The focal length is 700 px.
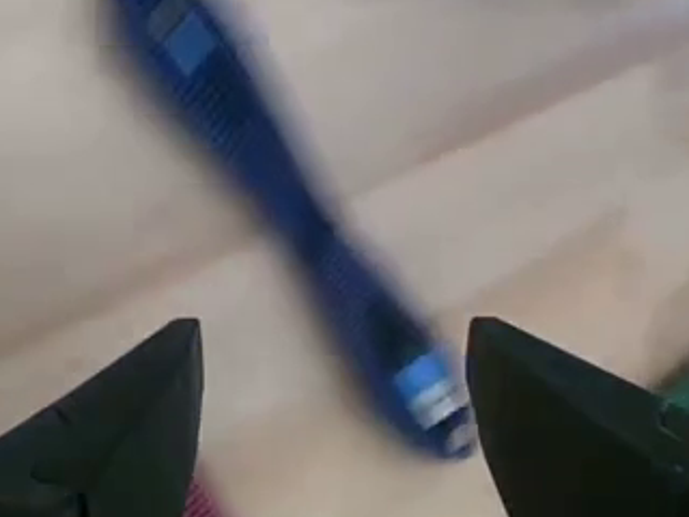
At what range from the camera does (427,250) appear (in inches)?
9.04

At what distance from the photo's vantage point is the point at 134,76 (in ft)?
0.556

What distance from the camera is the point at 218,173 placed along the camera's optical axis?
185 millimetres

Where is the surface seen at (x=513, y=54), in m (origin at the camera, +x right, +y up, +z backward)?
(0.058, 0.070, -0.244)

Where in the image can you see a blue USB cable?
(283, 216)

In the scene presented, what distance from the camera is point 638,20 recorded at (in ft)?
0.921

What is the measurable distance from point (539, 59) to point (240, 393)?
157mm

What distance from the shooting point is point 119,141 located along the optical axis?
16.9cm

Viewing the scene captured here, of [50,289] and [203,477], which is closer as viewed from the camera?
[50,289]

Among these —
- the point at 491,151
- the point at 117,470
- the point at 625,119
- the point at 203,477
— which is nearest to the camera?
the point at 117,470

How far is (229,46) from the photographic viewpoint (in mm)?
172

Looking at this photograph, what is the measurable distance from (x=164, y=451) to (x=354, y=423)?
143 millimetres

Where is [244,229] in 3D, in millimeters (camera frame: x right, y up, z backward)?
(-28, 8, -191)

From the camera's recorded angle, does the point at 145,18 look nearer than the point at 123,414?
No

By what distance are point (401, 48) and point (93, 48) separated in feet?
0.314

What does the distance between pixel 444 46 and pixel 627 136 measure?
0.325 ft

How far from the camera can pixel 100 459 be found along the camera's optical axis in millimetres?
62

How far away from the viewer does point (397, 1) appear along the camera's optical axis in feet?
0.703
